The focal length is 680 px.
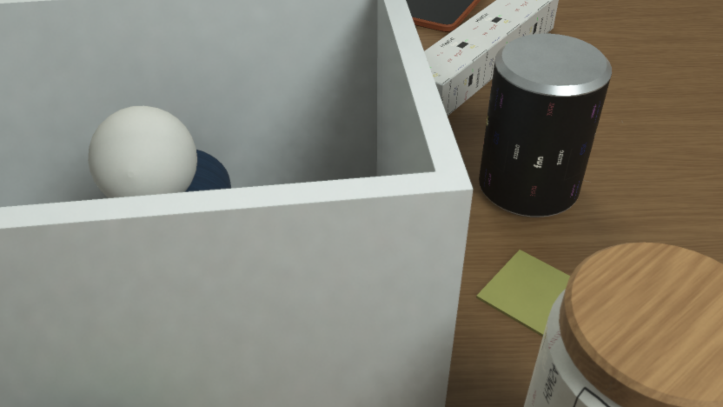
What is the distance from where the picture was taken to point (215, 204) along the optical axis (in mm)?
252

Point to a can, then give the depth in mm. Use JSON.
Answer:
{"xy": [541, 123], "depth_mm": 434}

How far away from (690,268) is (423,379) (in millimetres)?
140

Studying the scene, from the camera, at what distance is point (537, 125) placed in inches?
17.17

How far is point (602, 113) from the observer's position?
0.587 metres

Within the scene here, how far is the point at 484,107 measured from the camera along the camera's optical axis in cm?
59.6

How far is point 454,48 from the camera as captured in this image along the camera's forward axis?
23.55 inches

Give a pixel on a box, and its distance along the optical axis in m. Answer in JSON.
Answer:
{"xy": [483, 37], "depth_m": 0.611}

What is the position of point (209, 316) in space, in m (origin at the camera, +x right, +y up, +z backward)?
(-0.065, -0.048, -0.290)

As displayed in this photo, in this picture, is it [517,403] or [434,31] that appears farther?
[434,31]

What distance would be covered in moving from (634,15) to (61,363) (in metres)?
0.650

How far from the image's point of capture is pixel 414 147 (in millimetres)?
311

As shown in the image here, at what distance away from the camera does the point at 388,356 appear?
0.323 metres

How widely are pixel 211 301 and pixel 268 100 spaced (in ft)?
0.628

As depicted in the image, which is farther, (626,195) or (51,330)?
(626,195)

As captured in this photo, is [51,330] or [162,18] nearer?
[51,330]

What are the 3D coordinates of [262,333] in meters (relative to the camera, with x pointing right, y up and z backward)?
(-0.044, -0.057, -0.301)

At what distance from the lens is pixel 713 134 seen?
563 millimetres

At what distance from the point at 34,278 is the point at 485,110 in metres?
0.420

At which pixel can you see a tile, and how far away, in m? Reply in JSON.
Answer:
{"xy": [525, 290], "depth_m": 0.438}

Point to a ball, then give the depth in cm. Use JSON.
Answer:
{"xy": [142, 154], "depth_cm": 34.3}
